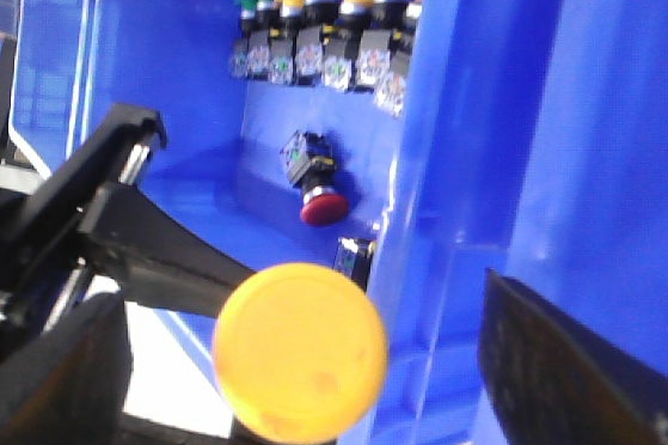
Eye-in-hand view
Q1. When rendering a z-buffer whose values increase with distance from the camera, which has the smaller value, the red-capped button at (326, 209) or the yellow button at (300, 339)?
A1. The yellow button

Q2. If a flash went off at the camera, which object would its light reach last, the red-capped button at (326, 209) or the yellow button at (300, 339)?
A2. The red-capped button

